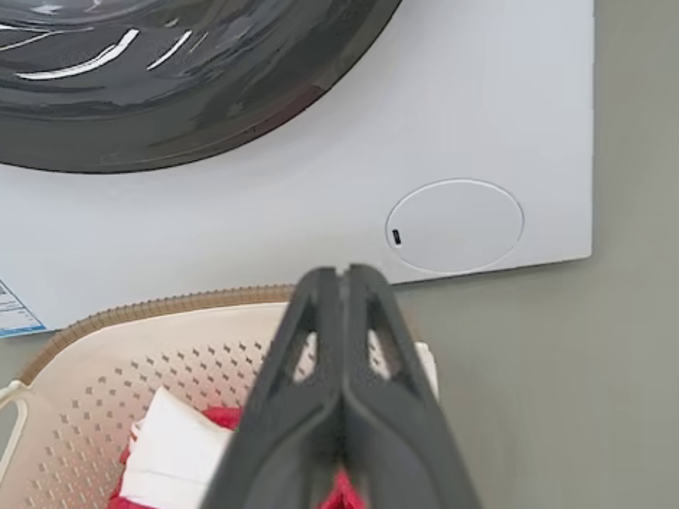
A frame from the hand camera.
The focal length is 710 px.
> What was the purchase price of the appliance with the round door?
The photo cannot show that.
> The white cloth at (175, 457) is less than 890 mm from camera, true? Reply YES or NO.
YES.
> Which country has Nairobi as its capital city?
Kenya.
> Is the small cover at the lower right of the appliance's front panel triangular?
No, the small cover is rounded rather than triangular.
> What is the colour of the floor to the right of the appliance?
Grey.
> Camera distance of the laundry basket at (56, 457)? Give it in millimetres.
520
